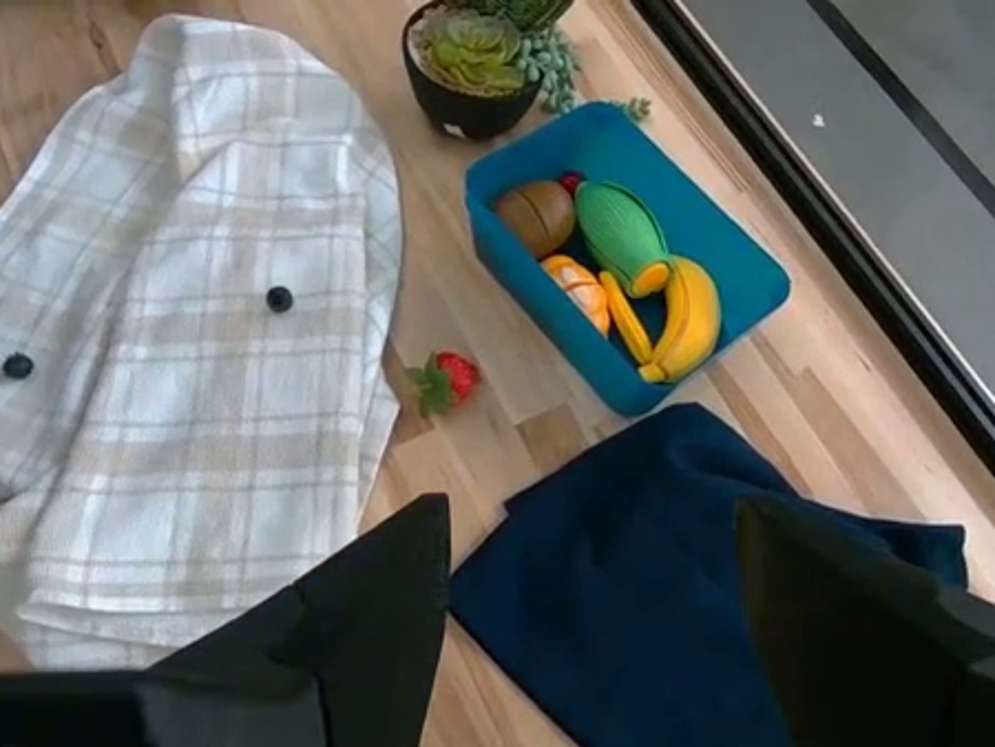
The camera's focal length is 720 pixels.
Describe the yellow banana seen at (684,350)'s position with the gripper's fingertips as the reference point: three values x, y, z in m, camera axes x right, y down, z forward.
[0.083, -0.049, 0.341]

